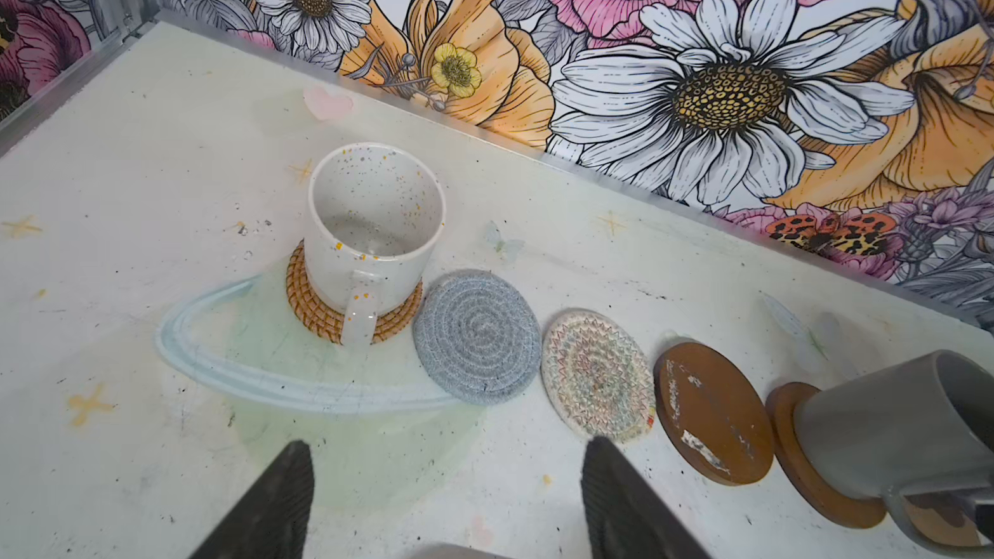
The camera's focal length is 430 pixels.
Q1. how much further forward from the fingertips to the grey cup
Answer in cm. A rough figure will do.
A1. Approximately 14 centimetres.

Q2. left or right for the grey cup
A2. Right.

